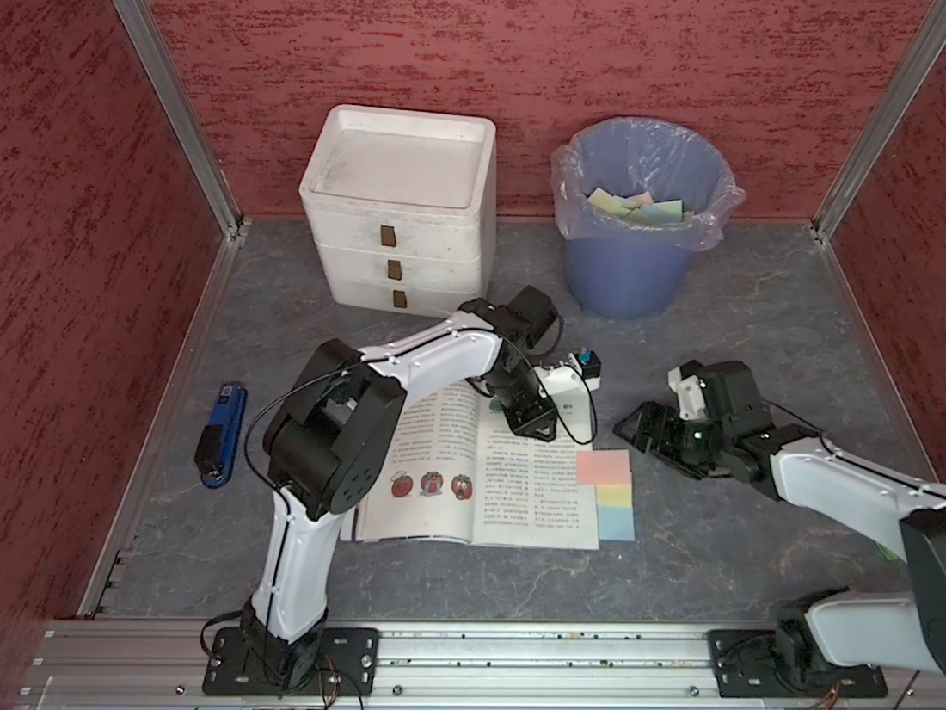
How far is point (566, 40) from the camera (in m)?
0.971
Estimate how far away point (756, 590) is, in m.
0.813
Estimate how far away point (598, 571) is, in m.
0.829
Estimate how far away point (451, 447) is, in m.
0.884
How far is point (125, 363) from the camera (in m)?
0.934
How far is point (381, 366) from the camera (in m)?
0.559
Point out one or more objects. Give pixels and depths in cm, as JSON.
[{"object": "clear plastic bin liner", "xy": [626, 178], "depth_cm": 106.3}, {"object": "discarded sticky notes pile", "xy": [639, 206], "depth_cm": 106.1}, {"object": "blue trash bin", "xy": [627, 270], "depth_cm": 98.3}]
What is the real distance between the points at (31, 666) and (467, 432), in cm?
59.2
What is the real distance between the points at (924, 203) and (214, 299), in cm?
122.4
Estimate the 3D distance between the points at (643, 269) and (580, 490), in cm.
35.1
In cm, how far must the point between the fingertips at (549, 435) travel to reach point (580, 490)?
8.7
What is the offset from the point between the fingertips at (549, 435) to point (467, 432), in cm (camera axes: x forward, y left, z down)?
0.1, 11.9, -0.5
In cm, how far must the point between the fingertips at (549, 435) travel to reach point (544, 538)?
13.8
